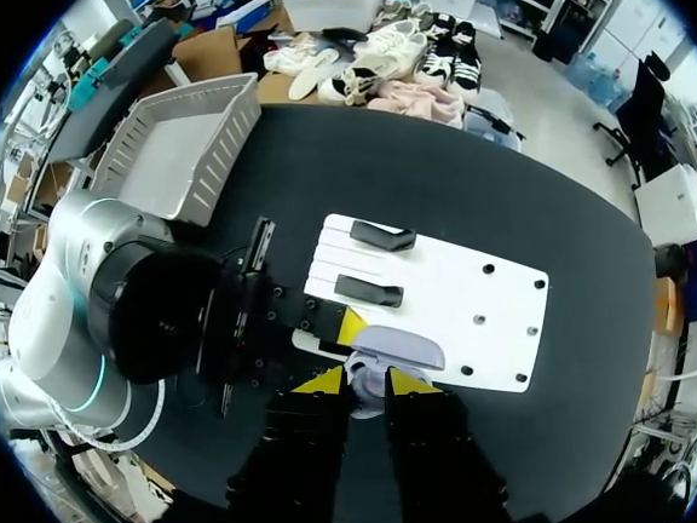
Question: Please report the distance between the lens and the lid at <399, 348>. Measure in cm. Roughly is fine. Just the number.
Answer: 11

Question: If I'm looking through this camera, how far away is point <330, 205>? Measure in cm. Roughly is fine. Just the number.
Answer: 31

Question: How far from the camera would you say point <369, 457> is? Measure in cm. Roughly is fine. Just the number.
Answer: 24

